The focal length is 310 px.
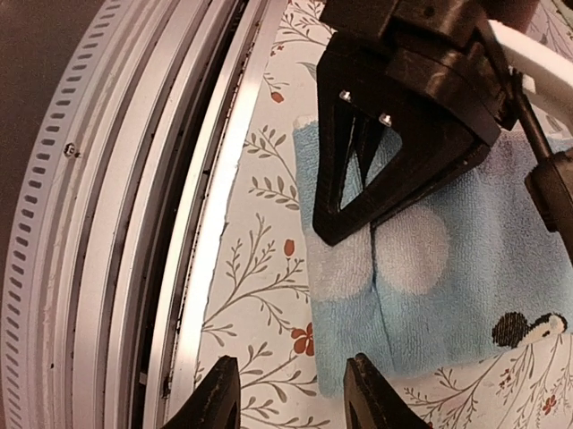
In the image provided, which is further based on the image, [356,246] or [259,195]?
[259,195]

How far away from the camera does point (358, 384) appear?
77mm

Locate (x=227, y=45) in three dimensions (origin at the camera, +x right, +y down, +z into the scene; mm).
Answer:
(-41, -115, 185)

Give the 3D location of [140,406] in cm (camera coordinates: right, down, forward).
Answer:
(-9.6, 12.6, 15.5)

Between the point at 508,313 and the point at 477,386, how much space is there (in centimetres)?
5.5

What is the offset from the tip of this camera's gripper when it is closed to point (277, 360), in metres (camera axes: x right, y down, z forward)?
(-0.007, 0.026, 0.054)

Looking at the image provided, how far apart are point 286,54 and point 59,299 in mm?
220

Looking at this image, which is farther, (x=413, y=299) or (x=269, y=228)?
(x=269, y=228)

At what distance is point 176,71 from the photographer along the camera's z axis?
18.3cm

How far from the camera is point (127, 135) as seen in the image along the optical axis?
17.4cm

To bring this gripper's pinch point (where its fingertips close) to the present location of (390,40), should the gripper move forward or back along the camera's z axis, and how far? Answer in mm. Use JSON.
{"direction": "back", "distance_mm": 23}

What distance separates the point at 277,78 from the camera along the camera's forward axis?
174 millimetres

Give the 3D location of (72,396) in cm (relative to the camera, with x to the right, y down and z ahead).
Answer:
(-15.0, 12.8, 14.9)

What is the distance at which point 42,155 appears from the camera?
17.7 centimetres

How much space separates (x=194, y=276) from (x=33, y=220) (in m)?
0.14

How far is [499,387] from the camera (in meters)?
0.13

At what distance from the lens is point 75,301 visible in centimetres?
15.9

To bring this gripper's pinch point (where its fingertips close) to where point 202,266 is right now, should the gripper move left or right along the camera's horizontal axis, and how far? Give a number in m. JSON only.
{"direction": "left", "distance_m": 0.047}

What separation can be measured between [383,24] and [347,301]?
110mm

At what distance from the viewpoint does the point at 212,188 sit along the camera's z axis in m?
0.17

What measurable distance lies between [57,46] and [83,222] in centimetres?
18.2

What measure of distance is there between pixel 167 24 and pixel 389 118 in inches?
7.49

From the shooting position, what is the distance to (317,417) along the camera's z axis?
0.14 metres

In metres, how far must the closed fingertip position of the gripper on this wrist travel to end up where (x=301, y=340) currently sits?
0.06

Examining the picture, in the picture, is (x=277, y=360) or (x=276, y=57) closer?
(x=277, y=360)
